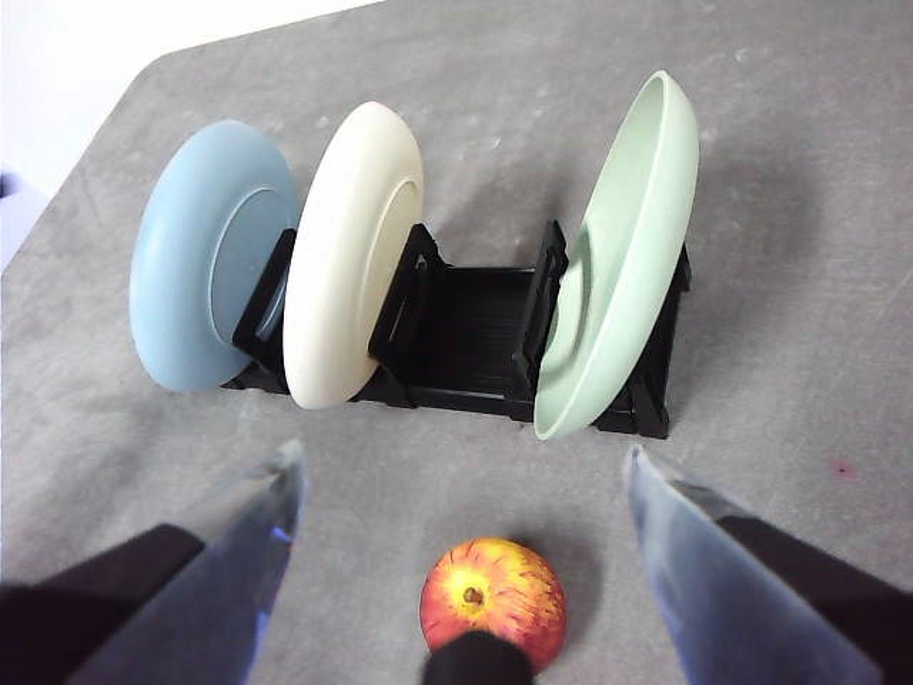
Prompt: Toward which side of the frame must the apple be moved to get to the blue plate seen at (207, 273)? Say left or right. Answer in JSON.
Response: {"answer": "left"}

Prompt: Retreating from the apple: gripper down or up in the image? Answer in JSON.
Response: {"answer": "up"}

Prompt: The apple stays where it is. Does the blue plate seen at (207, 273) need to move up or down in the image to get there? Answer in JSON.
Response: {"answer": "down"}

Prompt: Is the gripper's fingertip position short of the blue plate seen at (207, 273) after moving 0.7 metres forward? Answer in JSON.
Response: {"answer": false}

